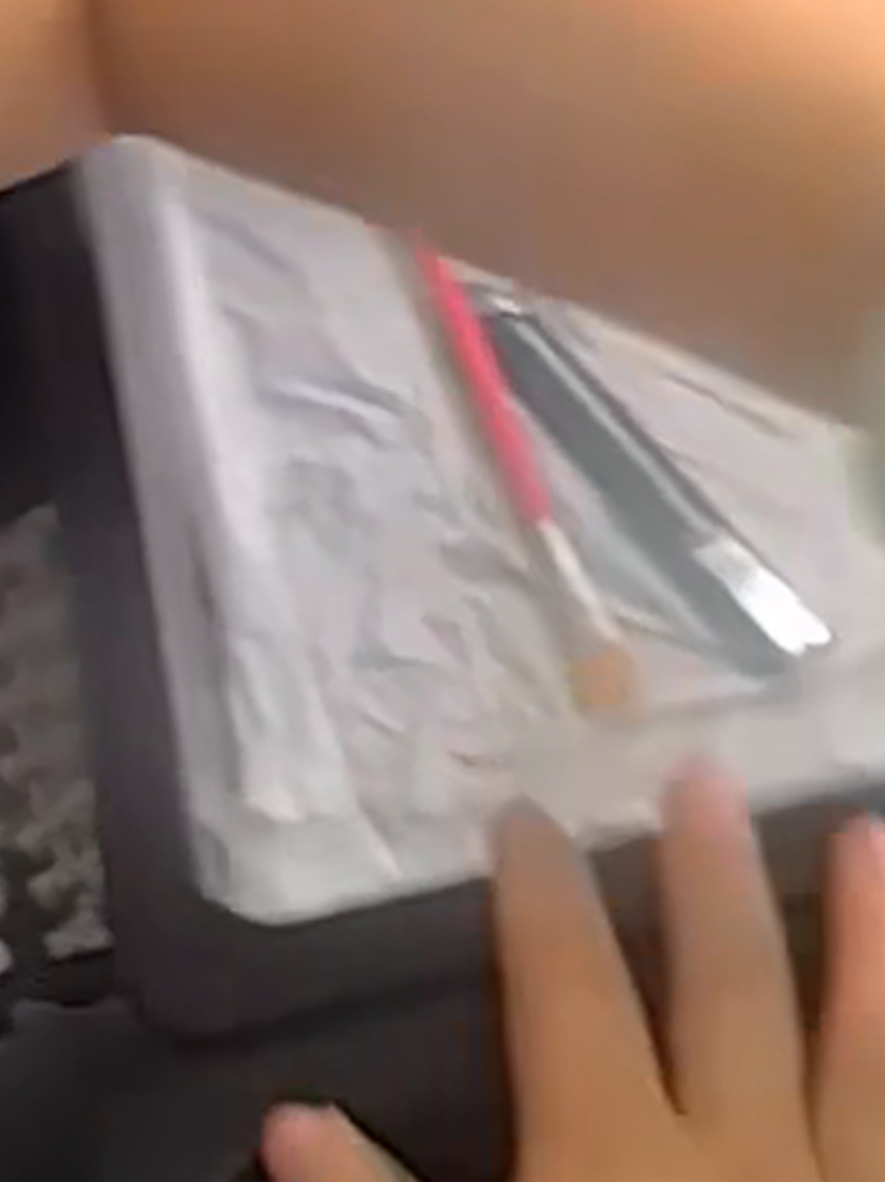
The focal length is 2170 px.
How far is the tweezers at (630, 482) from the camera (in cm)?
49.9
